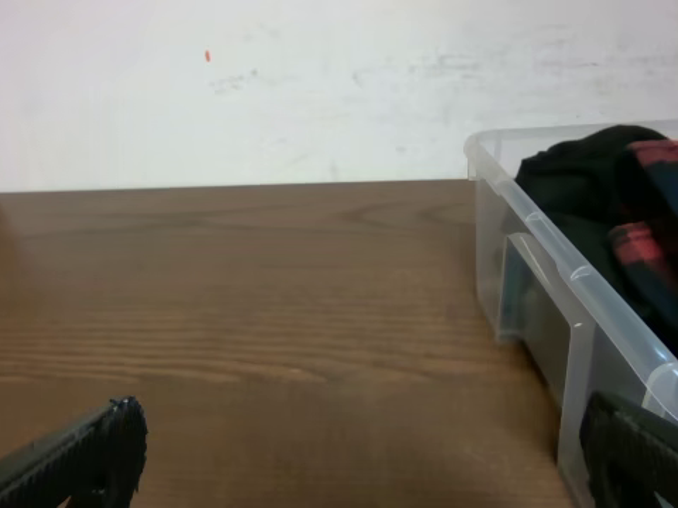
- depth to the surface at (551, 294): 220 mm
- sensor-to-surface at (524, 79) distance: 531 mm
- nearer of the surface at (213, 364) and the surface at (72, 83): The surface at (213, 364)
